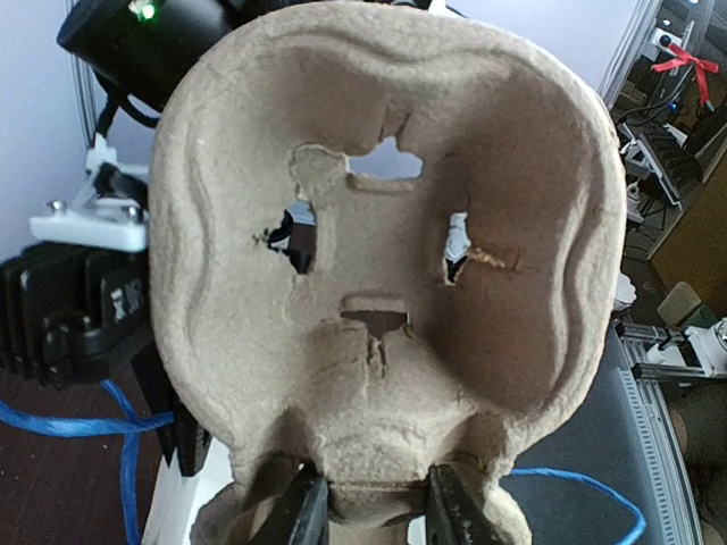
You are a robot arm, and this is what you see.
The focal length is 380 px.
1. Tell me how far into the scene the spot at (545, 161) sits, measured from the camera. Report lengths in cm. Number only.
7.6
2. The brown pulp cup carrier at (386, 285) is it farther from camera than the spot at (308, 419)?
yes
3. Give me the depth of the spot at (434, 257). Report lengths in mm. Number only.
108
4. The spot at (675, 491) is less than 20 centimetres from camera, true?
no
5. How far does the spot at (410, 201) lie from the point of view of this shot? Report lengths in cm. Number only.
10.2
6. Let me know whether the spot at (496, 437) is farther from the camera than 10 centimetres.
no
